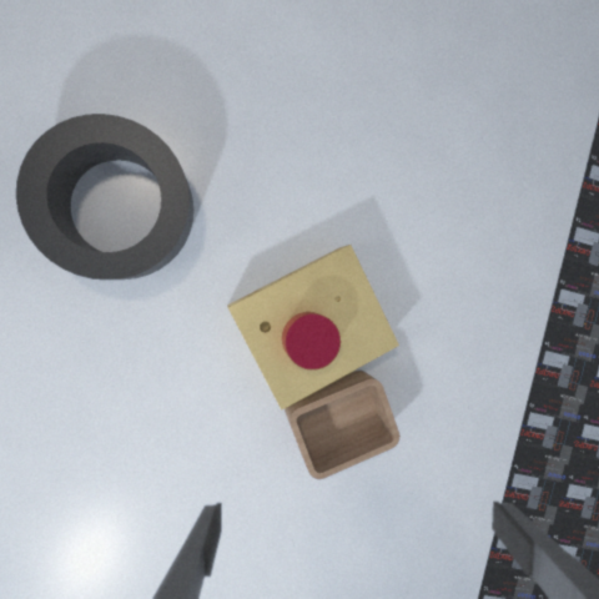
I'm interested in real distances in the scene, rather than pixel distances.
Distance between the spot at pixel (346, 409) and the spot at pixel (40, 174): 29.8 cm
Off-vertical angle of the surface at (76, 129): 90 deg
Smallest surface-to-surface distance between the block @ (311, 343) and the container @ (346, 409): 0.5 cm
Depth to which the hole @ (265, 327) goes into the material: 1.5 cm
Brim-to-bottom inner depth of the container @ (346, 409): 3.0 cm
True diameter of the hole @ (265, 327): 0.9 cm
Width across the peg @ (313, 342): 4.2 cm
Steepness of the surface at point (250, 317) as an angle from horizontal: 0 deg
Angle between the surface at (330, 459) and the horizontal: 89 deg
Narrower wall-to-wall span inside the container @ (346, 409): 5.2 cm
